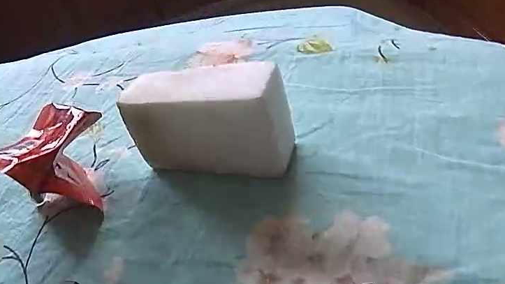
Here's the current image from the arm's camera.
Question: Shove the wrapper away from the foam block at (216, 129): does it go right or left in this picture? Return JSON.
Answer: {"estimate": "left"}

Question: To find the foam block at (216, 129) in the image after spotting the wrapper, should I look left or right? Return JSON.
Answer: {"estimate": "right"}

